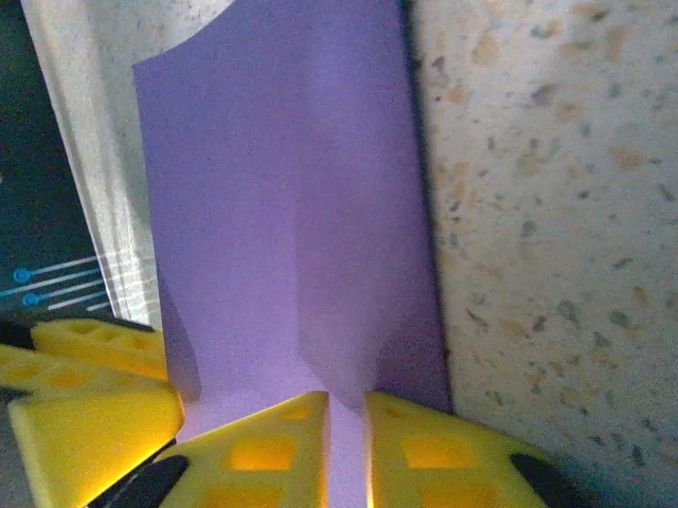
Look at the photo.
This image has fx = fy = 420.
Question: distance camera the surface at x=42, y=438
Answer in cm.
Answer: 10.1 cm

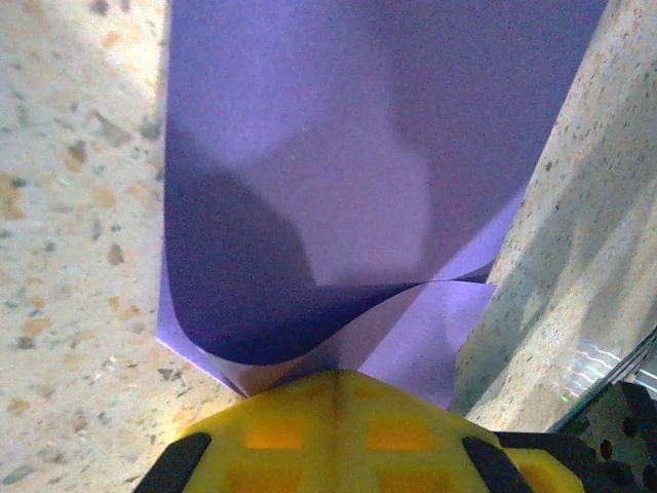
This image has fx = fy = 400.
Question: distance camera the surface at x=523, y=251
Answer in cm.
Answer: 13.9 cm

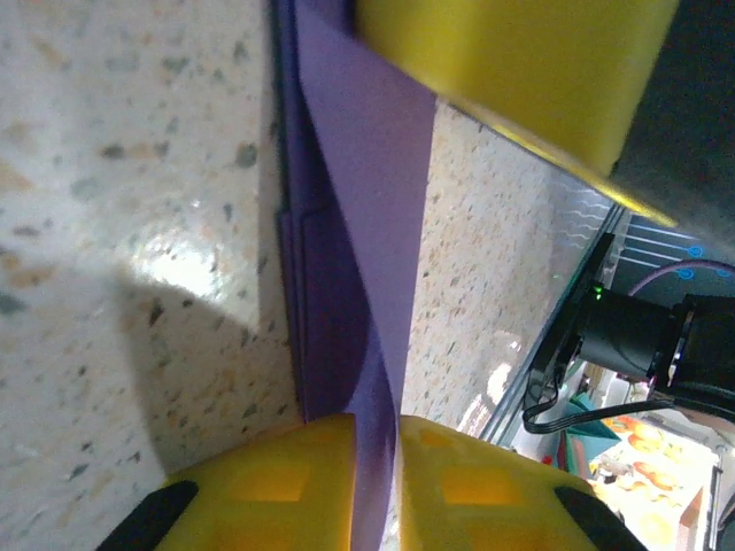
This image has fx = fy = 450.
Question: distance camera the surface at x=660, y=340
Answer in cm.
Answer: 32.0 cm

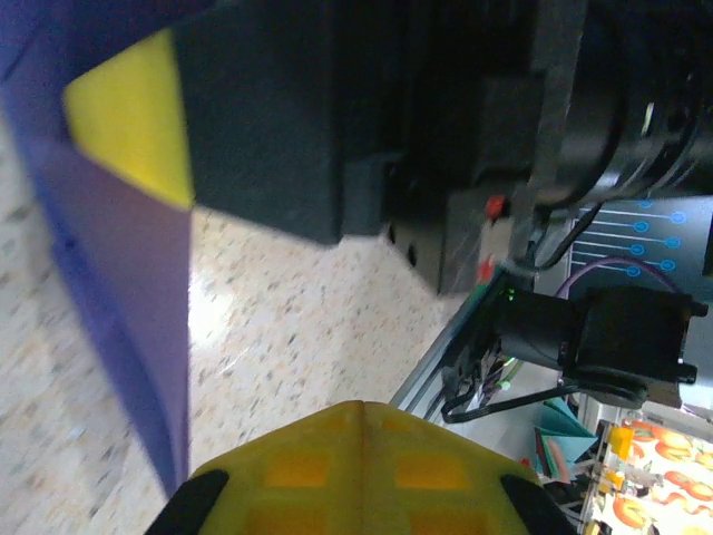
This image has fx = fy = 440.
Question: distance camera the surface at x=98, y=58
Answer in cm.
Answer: 11.0 cm

